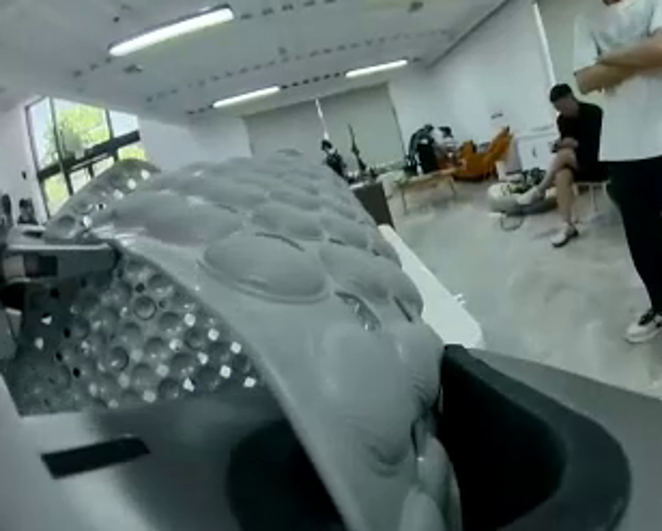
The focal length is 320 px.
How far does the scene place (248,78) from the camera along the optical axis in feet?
14.931

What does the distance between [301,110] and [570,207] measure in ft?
13.788

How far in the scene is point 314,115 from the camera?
4.874m

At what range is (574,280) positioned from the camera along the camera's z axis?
1.604 m

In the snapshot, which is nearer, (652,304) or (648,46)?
(648,46)

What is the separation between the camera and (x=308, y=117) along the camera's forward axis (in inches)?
192.36

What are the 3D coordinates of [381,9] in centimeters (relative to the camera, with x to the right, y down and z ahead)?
(42.7, -309.1, 318.5)

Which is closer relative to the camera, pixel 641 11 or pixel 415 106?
pixel 641 11

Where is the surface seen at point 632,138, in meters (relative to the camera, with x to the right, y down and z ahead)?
(0.961, -0.378, 0.689)

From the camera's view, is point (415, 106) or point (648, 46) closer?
point (648, 46)

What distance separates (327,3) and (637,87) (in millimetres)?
3553

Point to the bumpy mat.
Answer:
(332, 349)

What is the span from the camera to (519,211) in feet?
9.642

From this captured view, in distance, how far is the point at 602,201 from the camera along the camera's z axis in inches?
95.72

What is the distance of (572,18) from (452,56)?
8.272 feet

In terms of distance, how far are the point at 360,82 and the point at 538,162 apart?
3086 millimetres

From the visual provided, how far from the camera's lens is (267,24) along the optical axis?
3.174m

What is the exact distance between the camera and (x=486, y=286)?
78.97 inches
